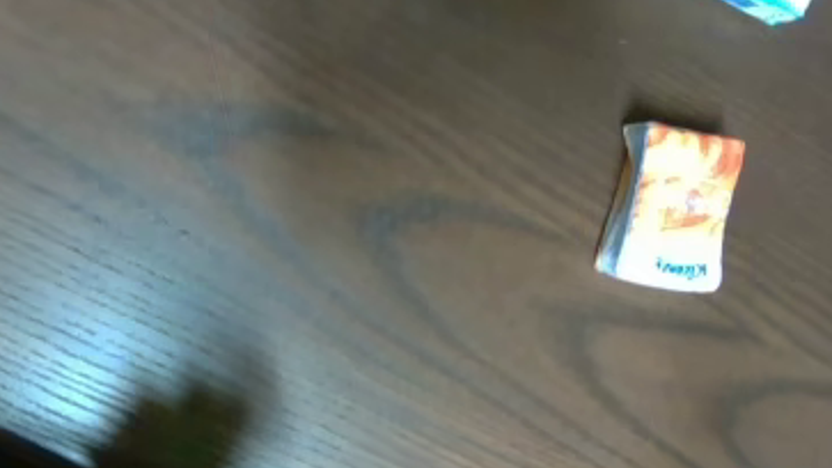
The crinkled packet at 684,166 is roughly 1.9 in across.
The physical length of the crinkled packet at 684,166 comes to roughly 2.8 in.
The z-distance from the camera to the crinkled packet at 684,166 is 13.2 in.
